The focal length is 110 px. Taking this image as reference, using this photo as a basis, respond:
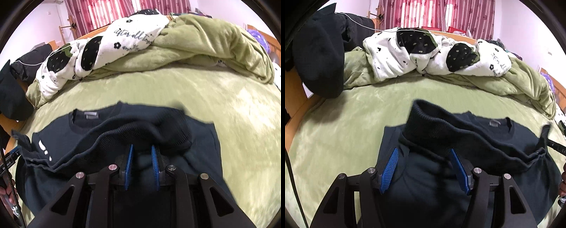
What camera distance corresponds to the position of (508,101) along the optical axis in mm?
404

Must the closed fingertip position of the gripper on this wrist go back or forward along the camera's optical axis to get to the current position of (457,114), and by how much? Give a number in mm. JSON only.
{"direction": "forward", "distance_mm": 142}

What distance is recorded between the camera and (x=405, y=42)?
310 mm

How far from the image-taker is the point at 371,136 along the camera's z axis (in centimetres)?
21.5

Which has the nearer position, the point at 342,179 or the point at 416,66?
the point at 342,179

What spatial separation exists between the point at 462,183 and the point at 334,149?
254 millimetres

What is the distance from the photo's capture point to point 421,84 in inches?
16.18

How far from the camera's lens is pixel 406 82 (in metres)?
0.42

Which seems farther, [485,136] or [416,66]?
[416,66]

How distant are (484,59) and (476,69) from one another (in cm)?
5.6

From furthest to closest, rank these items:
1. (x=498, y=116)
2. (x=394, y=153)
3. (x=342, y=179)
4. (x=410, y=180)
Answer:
(x=498, y=116), (x=410, y=180), (x=394, y=153), (x=342, y=179)

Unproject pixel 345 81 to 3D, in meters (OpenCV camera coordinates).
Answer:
(-0.329, -0.170, 0.343)

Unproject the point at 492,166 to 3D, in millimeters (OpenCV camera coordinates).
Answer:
(100, 64, 126)

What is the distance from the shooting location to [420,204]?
0.369ft

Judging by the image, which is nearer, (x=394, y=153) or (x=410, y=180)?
(x=394, y=153)

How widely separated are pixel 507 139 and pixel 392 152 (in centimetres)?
28.9

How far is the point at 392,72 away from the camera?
0.37 meters

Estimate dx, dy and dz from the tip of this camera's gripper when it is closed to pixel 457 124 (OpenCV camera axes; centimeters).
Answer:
(4.7, -3.2, 1.7)

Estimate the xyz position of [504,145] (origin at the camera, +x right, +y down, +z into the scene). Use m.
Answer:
(0.127, 0.037, 0.134)

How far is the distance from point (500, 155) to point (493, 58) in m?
0.42

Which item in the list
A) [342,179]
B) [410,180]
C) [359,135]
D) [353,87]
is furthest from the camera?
[353,87]

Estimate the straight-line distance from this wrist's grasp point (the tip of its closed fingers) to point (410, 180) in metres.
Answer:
0.05

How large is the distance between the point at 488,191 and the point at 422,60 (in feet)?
1.36

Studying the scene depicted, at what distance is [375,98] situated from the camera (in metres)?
0.33

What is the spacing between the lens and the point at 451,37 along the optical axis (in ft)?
1.94

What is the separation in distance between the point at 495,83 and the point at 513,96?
206 millimetres

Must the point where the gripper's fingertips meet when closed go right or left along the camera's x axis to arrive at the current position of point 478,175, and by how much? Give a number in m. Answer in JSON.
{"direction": "right", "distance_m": 0.041}
